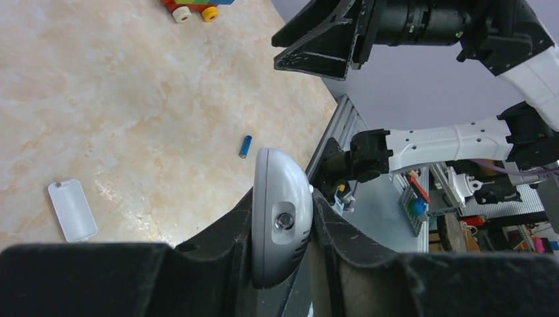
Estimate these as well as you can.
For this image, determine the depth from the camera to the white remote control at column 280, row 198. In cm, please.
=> 8.6 cm
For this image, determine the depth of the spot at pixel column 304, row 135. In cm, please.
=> 62.9 cm
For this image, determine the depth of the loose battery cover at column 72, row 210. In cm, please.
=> 27.6 cm
